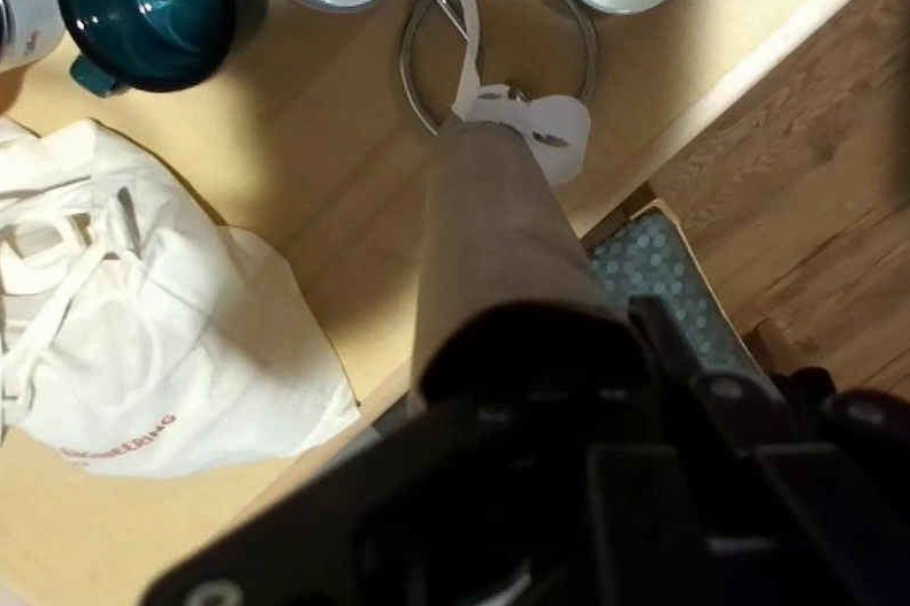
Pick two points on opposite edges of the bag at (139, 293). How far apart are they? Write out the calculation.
True span ≈ 20.9 cm
Endpoints: (99, 473), (167, 171)
Apparent span = √((167 - 99)² + (473 - 171)²) = 310 px
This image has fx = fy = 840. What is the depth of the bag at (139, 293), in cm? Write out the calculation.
Depth = focal length · true span / apparent span = 840 · 20.9 / 310 = 56.6 cm
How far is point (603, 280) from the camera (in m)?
0.951
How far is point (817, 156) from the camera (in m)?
1.353
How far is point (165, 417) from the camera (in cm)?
55.2
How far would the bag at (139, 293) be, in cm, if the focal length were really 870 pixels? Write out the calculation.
Depth = focal length · true span / apparent span = 870 · 20.9 / 310 = 58.7 cm
